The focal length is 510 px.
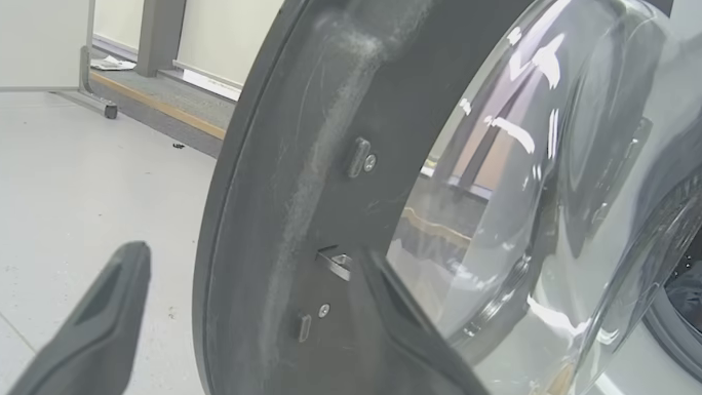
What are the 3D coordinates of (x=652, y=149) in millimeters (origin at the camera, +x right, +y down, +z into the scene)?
(170, -28, 321)

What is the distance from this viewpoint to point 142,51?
2.25 m

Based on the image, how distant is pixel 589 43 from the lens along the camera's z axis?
27.2 centimetres

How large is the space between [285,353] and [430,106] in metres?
0.13

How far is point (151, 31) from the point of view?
2201 millimetres

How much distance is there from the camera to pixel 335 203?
0.664ft

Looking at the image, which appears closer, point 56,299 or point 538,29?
point 538,29

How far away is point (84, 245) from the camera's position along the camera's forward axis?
1.04 meters

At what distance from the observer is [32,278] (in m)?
0.89

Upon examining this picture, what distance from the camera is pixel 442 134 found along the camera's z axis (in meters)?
0.25

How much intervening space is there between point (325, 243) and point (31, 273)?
0.94 meters

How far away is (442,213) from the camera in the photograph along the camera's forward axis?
0.837 feet

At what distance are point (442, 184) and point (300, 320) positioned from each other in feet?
0.31

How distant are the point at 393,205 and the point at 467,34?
8.0 cm

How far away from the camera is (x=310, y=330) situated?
23.0cm

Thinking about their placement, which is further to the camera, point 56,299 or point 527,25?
point 56,299

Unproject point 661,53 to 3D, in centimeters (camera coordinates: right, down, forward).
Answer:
(16.9, -7.9, 30.9)

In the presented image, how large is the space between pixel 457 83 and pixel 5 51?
1.96 meters

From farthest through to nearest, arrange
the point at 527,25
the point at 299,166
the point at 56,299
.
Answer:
the point at 56,299, the point at 527,25, the point at 299,166

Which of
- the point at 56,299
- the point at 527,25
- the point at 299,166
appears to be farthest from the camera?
the point at 56,299

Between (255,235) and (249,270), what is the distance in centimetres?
1.6

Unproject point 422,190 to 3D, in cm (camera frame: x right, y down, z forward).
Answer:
(3.2, -0.4, 25.1)

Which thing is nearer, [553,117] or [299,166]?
[299,166]
